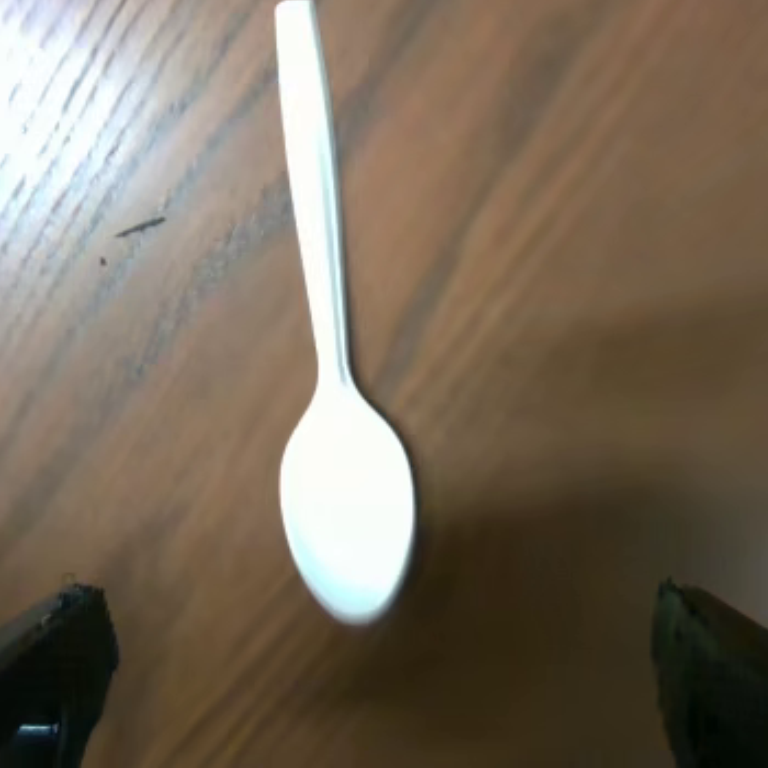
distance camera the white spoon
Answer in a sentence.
Its depth is about 204 millimeters.
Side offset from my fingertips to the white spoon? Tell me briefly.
7 millimeters to the left or so.
